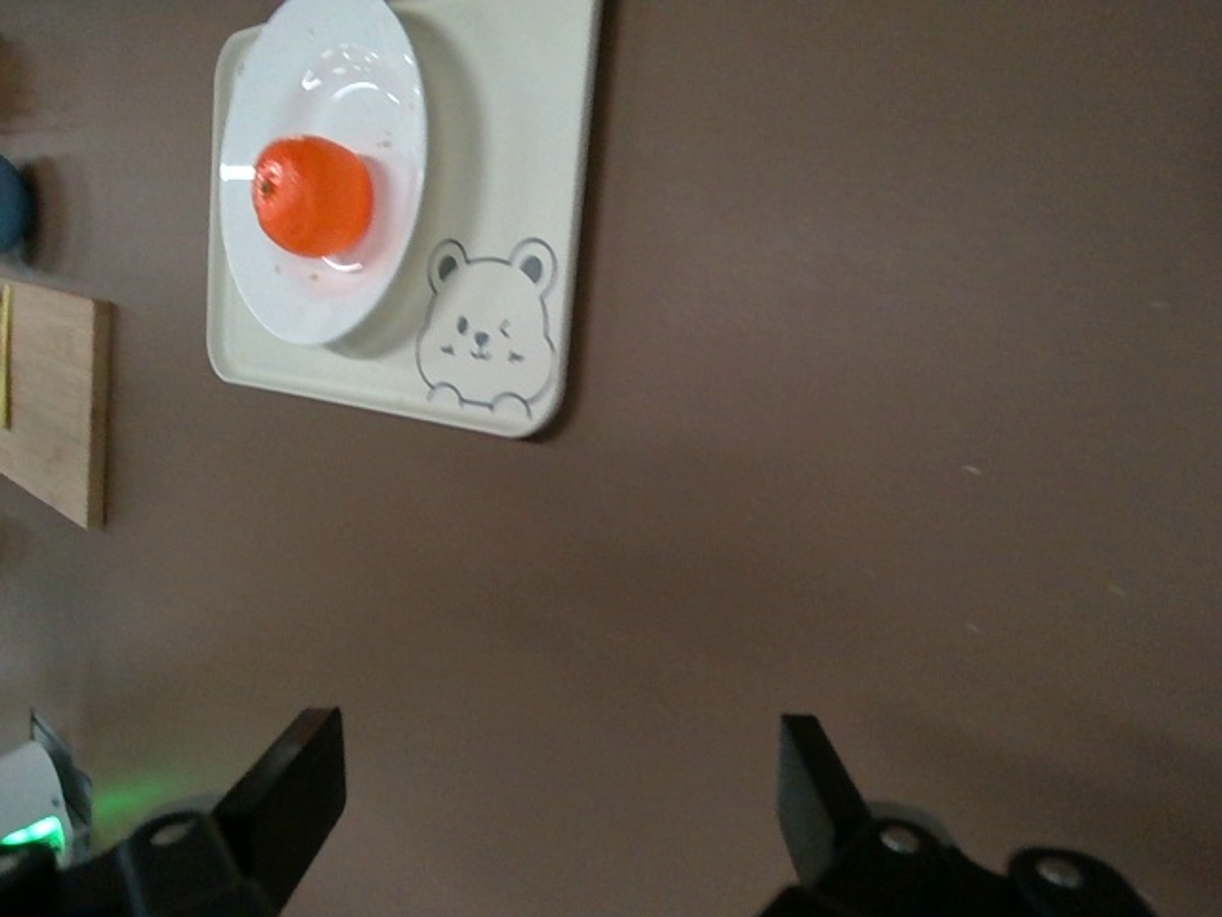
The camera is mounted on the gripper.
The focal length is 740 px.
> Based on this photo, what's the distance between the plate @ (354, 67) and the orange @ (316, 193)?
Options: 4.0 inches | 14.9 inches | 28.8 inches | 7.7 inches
4.0 inches
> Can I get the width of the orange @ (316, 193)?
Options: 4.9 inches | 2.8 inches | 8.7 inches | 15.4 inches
2.8 inches
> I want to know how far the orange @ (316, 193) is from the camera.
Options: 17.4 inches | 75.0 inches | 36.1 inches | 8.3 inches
17.4 inches
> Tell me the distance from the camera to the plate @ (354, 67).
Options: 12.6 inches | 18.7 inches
18.7 inches
